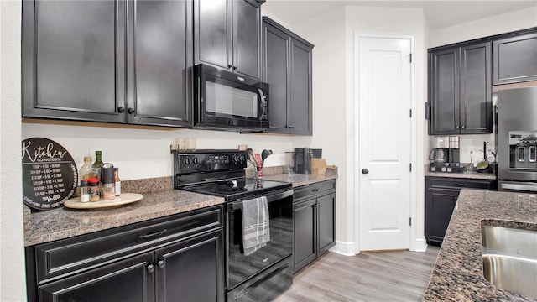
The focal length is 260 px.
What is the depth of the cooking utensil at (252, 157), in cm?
269.5
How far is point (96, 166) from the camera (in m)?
1.590
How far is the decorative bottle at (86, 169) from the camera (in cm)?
154.3
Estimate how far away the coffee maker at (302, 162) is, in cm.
313.3
